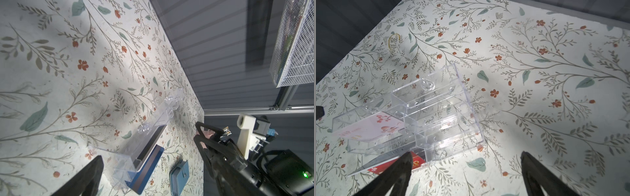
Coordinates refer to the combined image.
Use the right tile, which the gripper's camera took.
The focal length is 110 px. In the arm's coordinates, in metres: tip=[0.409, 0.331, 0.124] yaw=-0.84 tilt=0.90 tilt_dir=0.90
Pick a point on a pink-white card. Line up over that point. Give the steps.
Pink-white card: at (372, 127)
Spot straight below the gripper: (479, 152)
Error right in the picture ≈ -0.152 m
Error up in the picture ≈ 0.036 m
Picture right, in the arm's axes = (cos(yaw), sin(yaw)) = (cos(-0.84), sin(-0.84)) = (0.667, -0.745)
Picture up, in the arm's axes = (-sin(yaw), cos(yaw)) = (0.745, 0.667)
Move = error right × picture right + error up × picture up = -0.152 × (0.667, -0.745) + 0.036 × (0.745, 0.667) = (-0.075, 0.137) m
New position = tip + move = (0.409, 0.331) + (-0.075, 0.137) = (0.334, 0.468) m
Distance to move = √((-0.075)² + 0.137²) = 0.156 m
Lined up already (within 0.02 m)? 0.156 ≥ 0.02, so no
